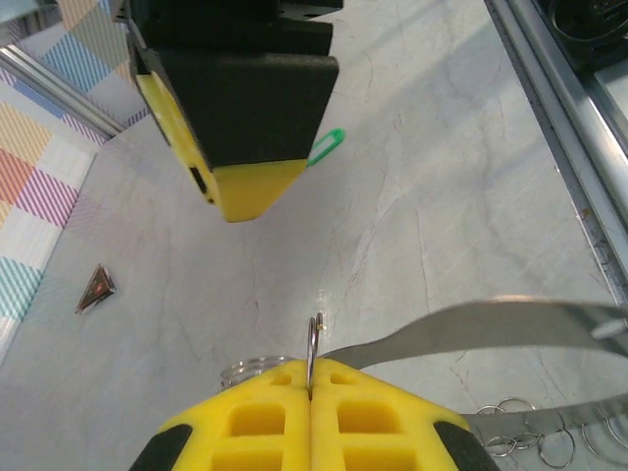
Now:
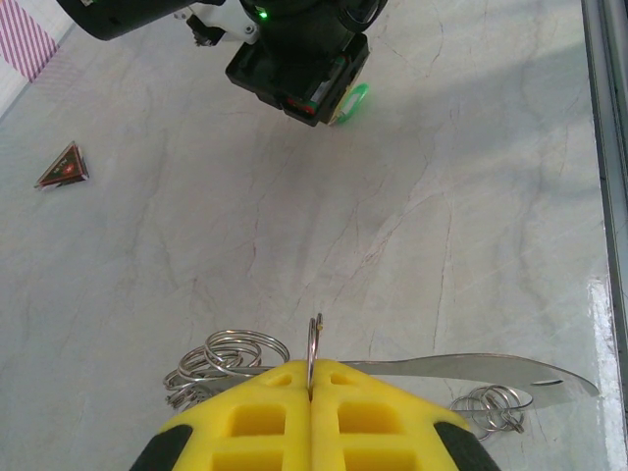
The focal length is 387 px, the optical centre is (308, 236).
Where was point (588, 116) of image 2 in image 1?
[513, 79]
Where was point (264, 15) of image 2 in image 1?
moved
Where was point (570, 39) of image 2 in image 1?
[478, 23]
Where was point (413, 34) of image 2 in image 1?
[347, 72]
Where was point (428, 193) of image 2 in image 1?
[392, 200]
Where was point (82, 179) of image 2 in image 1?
[111, 292]
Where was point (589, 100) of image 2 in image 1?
[510, 66]
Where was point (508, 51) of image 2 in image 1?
[429, 53]
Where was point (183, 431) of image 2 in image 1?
on the gripper
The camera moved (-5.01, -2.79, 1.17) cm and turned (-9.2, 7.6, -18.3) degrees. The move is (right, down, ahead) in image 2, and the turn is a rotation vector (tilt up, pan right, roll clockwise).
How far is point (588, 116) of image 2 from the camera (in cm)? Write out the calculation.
Same point in image 1: (513, 79)
Lens distortion: small
With the camera's turn undone = (513, 79) rotated by (9.2, -7.6, 18.3) degrees = (510, 83)
Disparity in x = 510 − 588 = -78 px
Pixels from centre = 510 − 308 = 202 px
Depth = (focal length × move right − pixels from centre × move ahead) ÷ disparity = (387 × (-5.01) − 202 × 1.17) ÷ (-78) = (-1938.87 − 236.34) ÷ (-78) = -2175.21 ÷ (-78) = 27.9 cm
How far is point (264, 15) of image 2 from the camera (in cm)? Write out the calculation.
Same point in image 1: it moved, so can't triangulate
Estimated depth ≈ 20.4 cm
